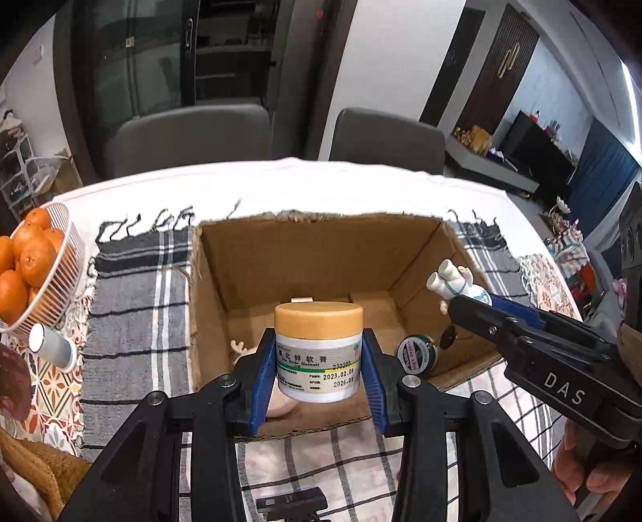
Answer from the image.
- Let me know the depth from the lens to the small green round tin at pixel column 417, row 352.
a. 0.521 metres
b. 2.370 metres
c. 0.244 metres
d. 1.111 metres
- c
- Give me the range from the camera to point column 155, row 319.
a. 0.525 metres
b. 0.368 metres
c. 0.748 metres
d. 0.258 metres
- d
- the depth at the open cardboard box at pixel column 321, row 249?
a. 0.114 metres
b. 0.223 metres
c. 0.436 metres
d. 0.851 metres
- b
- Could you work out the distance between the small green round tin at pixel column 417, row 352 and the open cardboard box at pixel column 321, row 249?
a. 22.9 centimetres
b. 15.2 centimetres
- b
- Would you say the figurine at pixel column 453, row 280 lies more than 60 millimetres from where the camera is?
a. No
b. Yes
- b
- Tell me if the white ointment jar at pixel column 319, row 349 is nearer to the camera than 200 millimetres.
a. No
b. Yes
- b
